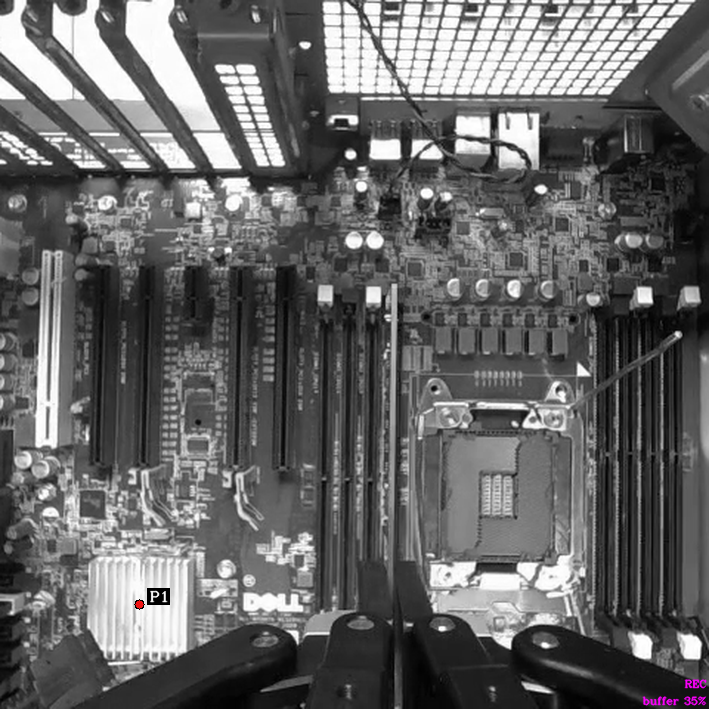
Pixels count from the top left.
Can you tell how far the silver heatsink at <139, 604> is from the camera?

25.5 centimeters

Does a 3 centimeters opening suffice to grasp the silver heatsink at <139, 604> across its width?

no

